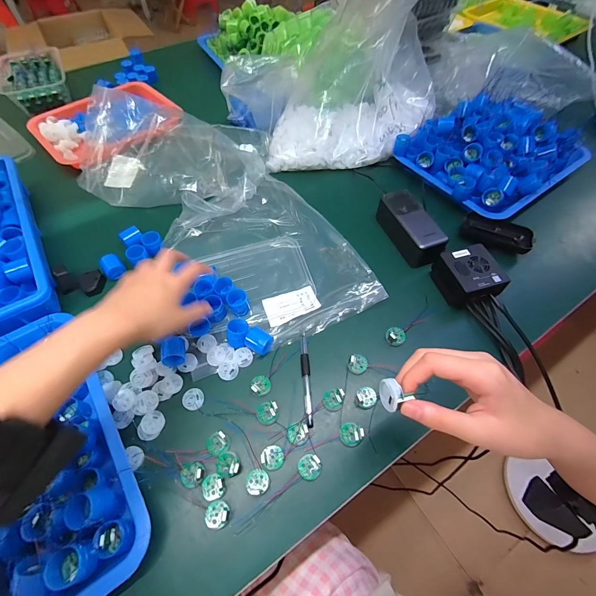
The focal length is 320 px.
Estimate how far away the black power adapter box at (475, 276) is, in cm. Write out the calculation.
Edges: (444, 251), (476, 301)
Actual size: about 8.9 cm
Size in pixels = sqrt((476 - 444)^2 + (301 - 251)^2) = 59 px
Distance = focal length * actual size / size in pixels = 320 * 8.9 / 59 = 48.3 cm
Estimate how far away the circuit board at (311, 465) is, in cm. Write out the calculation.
Edges: (310, 453), (310, 481)
Actual size: about 3.1 cm
Size in pixels = 481 - 453 = 28 px
Distance = focal length * actual size / size in pixels = 320 * 3.1 / 28 = 35.4 cm
